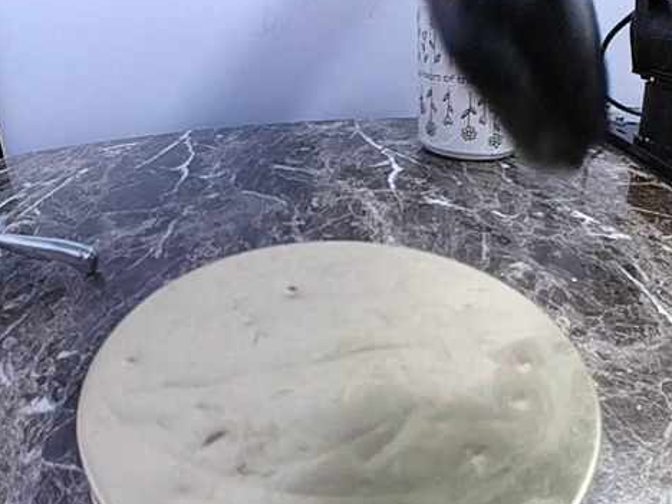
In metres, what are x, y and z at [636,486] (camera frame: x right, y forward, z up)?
(0.090, 0.118, -0.070)

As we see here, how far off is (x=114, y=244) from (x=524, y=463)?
0.262 m

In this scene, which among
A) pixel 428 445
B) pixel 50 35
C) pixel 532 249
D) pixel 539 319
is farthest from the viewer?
pixel 50 35

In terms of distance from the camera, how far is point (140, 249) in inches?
10.35

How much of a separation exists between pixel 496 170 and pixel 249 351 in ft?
1.023

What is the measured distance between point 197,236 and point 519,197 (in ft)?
0.663

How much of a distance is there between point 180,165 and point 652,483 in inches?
14.96

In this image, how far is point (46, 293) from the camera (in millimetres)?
225

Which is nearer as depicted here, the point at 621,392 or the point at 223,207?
the point at 621,392

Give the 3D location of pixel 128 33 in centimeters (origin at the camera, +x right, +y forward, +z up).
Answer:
(-24.6, 51.4, 26.1)

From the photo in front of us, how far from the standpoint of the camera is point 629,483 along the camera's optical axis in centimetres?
11.9

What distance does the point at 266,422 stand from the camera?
66 millimetres

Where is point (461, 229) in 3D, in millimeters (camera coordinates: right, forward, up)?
(70, 269, 13)

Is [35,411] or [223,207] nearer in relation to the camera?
[35,411]

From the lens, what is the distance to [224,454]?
0.061 m

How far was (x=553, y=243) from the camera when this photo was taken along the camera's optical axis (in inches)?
9.85

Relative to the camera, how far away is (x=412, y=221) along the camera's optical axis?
0.279m

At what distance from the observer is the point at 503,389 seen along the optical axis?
0.070 m

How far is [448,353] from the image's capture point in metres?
0.077

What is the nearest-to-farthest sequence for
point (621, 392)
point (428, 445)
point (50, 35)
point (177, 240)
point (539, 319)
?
point (428, 445) < point (539, 319) < point (621, 392) < point (177, 240) < point (50, 35)

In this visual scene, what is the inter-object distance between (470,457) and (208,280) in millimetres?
58

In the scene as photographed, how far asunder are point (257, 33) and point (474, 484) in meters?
0.553

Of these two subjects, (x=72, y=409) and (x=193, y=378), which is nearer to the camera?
(x=193, y=378)
